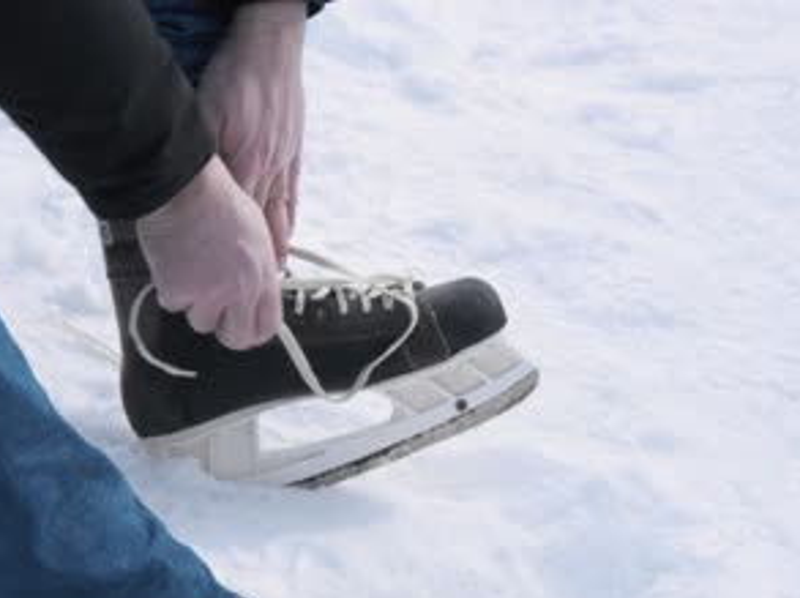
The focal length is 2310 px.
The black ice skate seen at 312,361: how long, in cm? 29.7
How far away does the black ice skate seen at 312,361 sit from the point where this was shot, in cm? 164.1
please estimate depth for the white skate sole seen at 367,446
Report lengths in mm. 1665
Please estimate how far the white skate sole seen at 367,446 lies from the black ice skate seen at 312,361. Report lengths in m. 0.076
